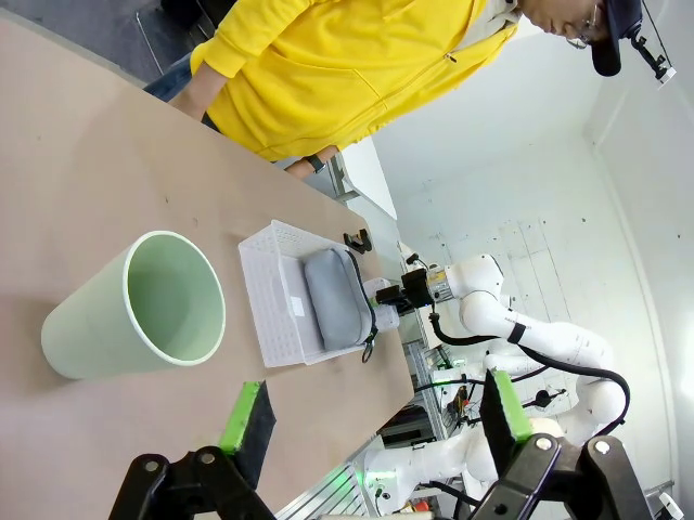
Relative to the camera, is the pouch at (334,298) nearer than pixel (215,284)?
No
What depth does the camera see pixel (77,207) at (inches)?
13.1 inches
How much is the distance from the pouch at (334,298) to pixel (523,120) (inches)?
117.1 inches
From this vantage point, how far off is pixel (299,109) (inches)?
27.0 inches
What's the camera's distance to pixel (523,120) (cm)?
291.2 centimeters
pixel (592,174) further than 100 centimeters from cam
Yes
